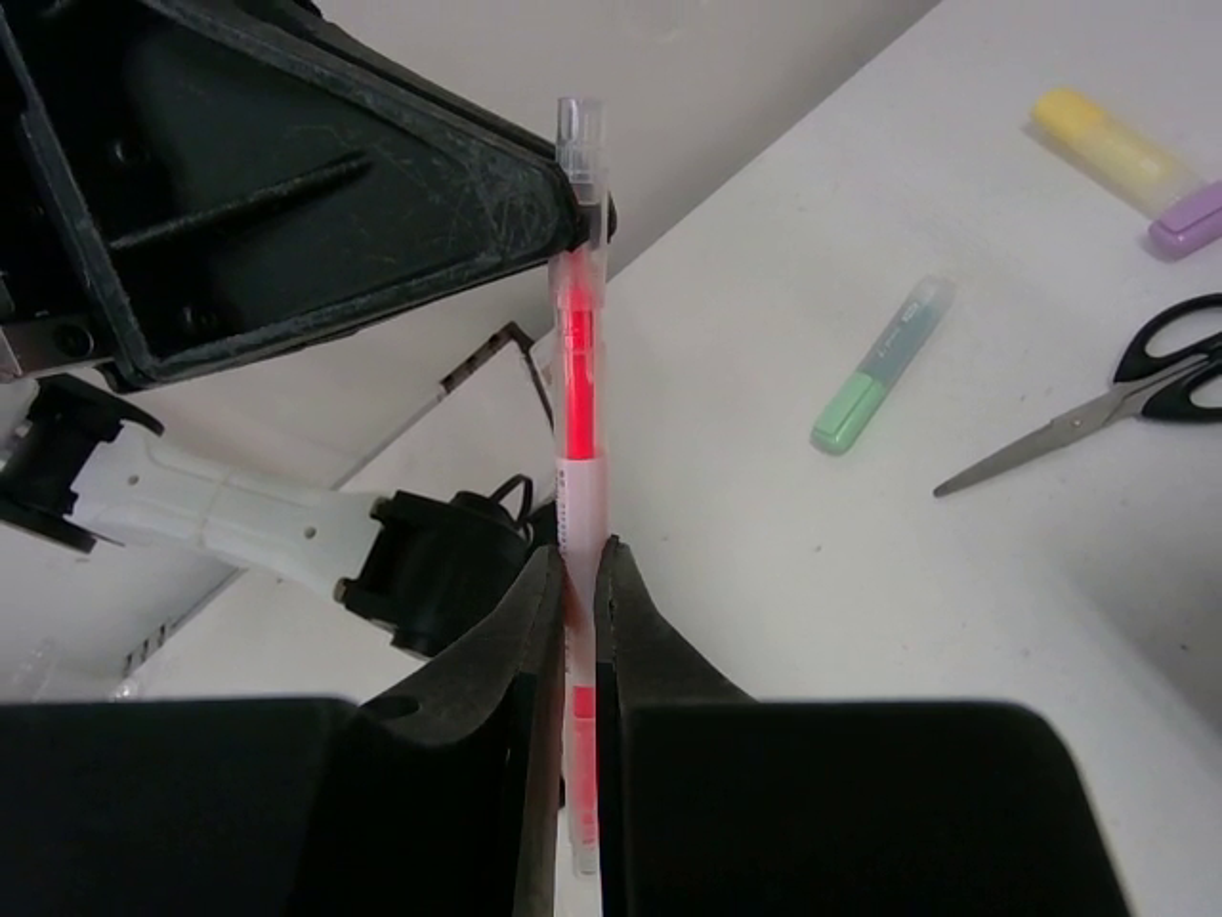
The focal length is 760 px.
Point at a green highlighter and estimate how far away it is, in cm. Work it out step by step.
Pixel: (846, 415)
Endpoints: (823, 449), (944, 277)
Span in pixels = √((944 − 823)² + (449 − 277)²) = 210 px
Actual span ≈ 12.4 cm
Depth = focal length × actual span ÷ span in pixels = 760 × 12.4 ÷ 210 = 44.9 cm
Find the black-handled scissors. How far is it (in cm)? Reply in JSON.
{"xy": [1152, 386], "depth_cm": 34.2}
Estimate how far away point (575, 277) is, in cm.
12.8
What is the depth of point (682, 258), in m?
0.600
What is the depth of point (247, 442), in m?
0.706
